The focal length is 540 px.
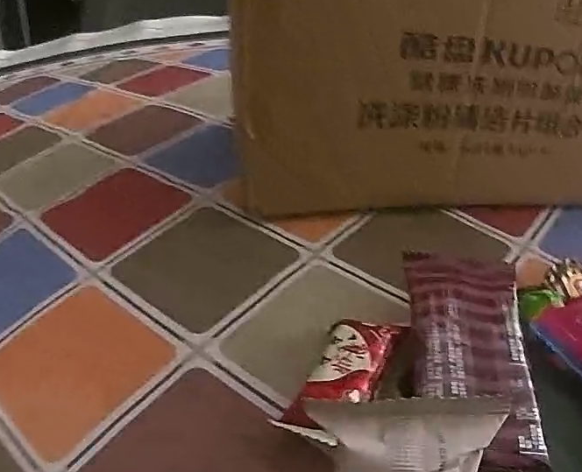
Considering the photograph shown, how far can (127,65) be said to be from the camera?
51.2cm

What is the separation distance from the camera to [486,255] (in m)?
0.245

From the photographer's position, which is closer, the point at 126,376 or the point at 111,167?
the point at 126,376

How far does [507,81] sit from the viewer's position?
0.750 feet

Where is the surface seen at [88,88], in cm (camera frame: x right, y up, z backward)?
(-18.6, 14.2, -46.1)

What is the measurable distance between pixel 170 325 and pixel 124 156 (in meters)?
0.164

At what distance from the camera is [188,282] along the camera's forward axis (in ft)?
0.762

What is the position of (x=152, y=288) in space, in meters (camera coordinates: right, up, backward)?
(-0.061, -0.021, -0.230)

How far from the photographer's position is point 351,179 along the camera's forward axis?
10.03 inches

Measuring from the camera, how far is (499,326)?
0.578 feet

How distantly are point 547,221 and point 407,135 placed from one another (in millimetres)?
97

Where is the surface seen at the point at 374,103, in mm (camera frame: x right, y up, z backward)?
(35, 59, -231)

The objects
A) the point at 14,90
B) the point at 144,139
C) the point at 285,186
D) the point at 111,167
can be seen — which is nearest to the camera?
the point at 285,186

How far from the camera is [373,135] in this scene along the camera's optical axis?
0.241 meters

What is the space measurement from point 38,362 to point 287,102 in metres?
0.147

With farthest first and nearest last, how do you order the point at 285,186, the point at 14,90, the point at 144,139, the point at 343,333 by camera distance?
1. the point at 14,90
2. the point at 144,139
3. the point at 285,186
4. the point at 343,333

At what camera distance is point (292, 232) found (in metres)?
0.260

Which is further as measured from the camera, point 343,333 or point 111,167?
point 111,167

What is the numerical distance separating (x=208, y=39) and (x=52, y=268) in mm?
402

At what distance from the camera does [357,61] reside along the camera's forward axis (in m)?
0.219

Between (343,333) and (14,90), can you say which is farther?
(14,90)

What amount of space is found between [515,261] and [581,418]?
0.327ft

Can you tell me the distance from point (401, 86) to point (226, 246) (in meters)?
0.107
